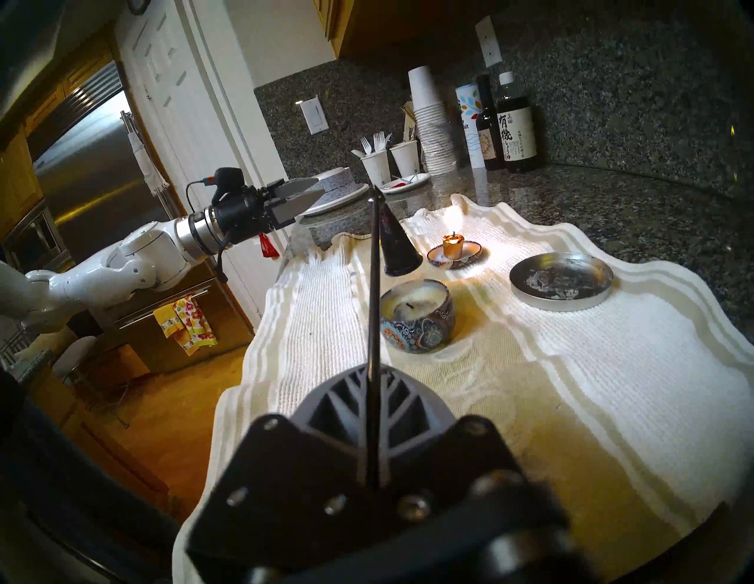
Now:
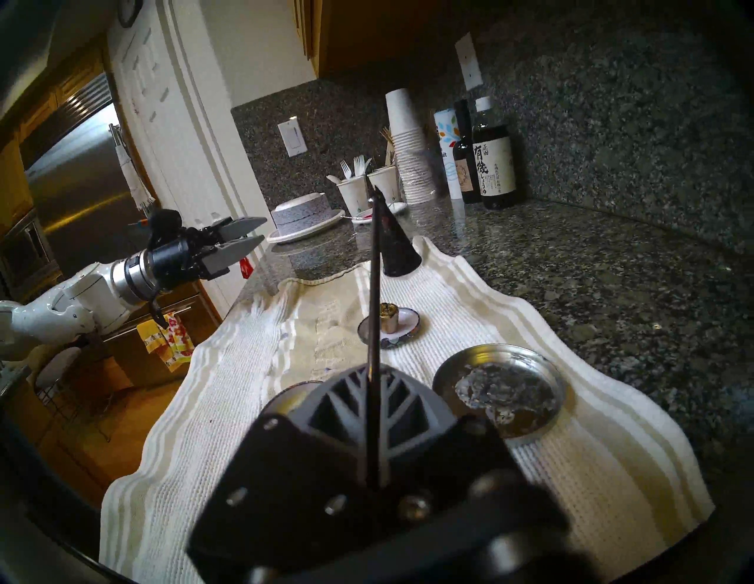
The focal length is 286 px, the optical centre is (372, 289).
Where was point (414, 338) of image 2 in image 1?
[479, 259]
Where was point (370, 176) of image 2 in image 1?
[392, 149]
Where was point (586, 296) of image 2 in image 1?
[612, 224]
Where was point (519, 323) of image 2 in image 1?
[567, 238]
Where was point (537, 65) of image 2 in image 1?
[554, 45]
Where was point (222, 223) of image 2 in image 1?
[276, 185]
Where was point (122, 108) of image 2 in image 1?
[133, 96]
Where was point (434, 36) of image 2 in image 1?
[453, 18]
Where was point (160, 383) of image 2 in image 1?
[178, 367]
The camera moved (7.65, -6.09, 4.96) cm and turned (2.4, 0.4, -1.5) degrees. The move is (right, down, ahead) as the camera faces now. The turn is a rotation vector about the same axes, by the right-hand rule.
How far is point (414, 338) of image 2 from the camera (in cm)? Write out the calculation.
Same point in image 1: (479, 259)
Lens distortion: small
Corrected for the turn = (479, 259) rotated by (-2.4, -0.4, 1.5) degrees = (477, 274)
Parallax in y = 274 - 338 = -64 px
Pixels from centre = 274 - 289 = -15 px
Depth = (focal length * move down - pixels from centre * move ahead) / parallax = (286 * (-6.09) - (-15) * 4.96) / (-64) = (-1741.74 - (-74.4)) / (-64) = -1667.34 / (-64) = 26.1 cm
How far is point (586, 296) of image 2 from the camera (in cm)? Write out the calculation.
Same point in image 1: (612, 224)
Lens distortion: too large to triangulate
Estimated depth: about 24.3 cm
